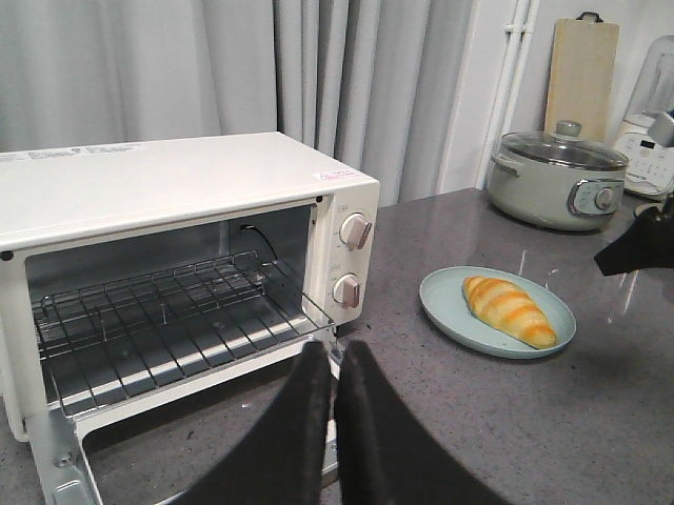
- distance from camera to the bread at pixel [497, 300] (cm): 67
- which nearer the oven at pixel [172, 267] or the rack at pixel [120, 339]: rack
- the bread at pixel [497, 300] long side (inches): 5
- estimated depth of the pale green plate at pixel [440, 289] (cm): 72
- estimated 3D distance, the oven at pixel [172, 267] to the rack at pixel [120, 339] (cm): 14
